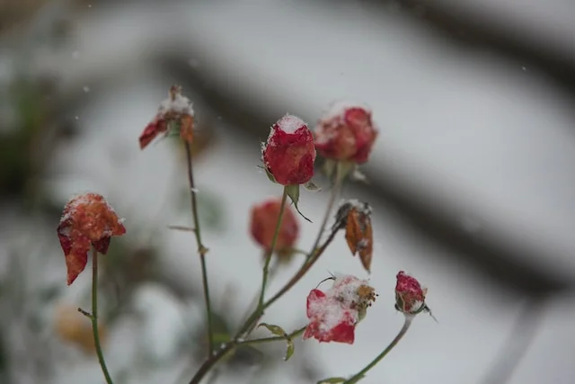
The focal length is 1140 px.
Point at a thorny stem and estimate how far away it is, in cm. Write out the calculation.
Position in the image: (201, 252)
Opposite edges: (187, 142), (212, 354)
Apparent size = sqrt((212 - 187)^2 + (354 - 142)^2) = 213 px
True size ≈ 9.2 cm
Depth = focal length * true size / apparent size = 1140 * 9.2 / 213 = 49.2 cm
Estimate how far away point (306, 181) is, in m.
0.450
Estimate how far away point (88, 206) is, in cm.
45.4
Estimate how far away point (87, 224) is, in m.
0.454
